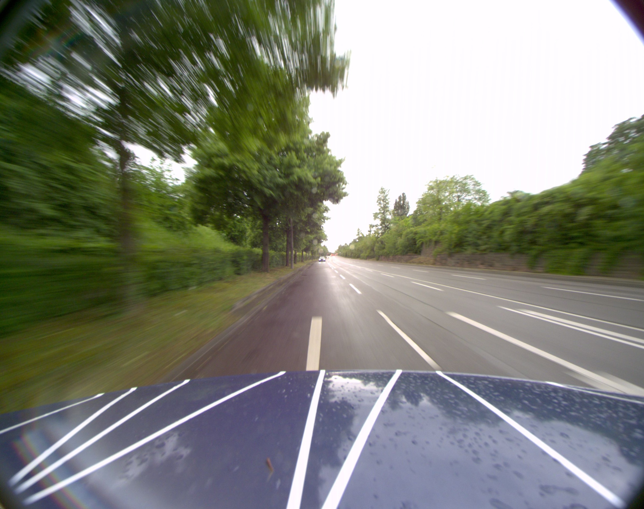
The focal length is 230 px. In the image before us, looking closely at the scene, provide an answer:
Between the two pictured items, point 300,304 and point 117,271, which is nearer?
point 117,271

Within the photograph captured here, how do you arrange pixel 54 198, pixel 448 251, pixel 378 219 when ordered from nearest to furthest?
1. pixel 54 198
2. pixel 448 251
3. pixel 378 219

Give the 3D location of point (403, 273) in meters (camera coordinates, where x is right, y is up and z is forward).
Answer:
(6.70, -1.40, 18.95)

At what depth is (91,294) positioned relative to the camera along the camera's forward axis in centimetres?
401

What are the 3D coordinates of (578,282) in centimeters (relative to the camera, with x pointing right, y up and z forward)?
(1207, -120, 1070)

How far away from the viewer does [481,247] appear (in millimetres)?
18625

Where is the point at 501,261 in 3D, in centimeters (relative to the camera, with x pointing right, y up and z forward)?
(1266, -30, 1607)

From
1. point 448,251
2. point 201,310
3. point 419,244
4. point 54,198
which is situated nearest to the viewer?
point 201,310

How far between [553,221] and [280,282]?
15.4 meters

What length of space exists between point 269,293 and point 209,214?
605 centimetres

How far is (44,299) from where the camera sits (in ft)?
10.7

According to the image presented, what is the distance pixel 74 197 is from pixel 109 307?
8430 mm

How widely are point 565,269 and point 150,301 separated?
18.0 metres

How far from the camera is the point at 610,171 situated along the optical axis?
11893mm

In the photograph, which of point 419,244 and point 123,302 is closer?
point 123,302

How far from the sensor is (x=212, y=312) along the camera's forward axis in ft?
18.3

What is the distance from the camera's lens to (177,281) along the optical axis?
250 inches

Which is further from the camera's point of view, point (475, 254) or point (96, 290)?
point (475, 254)

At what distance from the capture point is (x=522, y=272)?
1432 centimetres

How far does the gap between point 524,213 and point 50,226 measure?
2391cm

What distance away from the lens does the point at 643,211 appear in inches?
356

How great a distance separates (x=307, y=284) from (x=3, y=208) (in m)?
11.5

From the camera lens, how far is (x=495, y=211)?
59.4 feet
